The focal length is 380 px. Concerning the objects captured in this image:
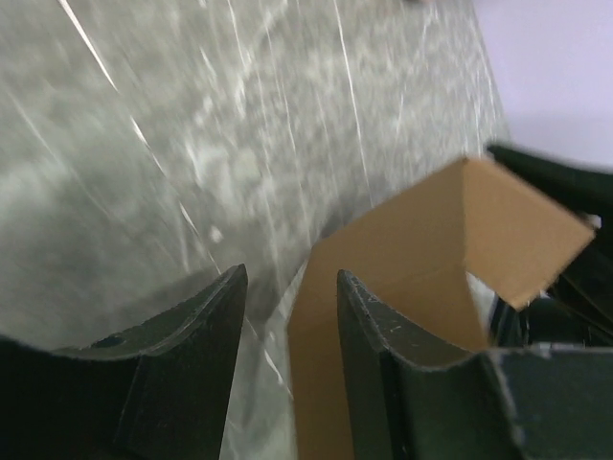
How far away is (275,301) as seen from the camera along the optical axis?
0.202m

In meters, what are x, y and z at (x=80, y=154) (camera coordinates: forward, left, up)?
(0.141, 0.085, 0.030)

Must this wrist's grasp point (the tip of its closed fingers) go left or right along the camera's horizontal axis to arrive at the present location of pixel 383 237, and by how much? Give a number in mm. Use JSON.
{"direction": "right", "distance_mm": 43}

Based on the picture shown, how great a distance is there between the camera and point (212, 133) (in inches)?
7.34

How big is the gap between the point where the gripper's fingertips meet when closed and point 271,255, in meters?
0.056

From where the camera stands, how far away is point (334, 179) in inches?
9.97

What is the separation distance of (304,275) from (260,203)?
0.153 ft

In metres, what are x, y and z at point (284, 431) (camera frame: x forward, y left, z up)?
(0.195, 0.011, -0.104)

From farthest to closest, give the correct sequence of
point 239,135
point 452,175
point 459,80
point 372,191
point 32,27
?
point 459,80, point 372,191, point 239,135, point 452,175, point 32,27

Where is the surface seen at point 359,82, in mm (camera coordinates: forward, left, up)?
(293, -43, 117)

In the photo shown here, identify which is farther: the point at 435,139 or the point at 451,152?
the point at 451,152

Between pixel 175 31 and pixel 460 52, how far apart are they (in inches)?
16.75

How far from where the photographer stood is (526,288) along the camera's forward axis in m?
0.145

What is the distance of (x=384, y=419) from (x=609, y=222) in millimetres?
163

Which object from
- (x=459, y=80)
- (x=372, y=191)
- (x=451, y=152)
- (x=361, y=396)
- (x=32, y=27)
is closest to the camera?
(x=361, y=396)

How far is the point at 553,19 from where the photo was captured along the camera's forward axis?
1.806 ft

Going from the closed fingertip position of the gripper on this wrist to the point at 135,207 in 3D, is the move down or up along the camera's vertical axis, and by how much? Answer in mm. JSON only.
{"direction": "up", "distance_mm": 28}

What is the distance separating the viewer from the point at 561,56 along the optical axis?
0.565 m

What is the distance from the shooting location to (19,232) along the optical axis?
0.408 feet

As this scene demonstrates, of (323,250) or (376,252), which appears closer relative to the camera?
(376,252)

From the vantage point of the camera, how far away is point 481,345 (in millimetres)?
122

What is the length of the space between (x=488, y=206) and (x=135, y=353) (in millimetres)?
144

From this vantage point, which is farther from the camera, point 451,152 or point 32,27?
point 451,152

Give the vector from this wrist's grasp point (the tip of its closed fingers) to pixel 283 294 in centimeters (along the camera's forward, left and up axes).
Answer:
(5.8, 0.6, -1.7)

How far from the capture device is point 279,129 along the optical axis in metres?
0.221

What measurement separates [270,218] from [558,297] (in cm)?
15.8

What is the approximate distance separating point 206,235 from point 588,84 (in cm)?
65.7
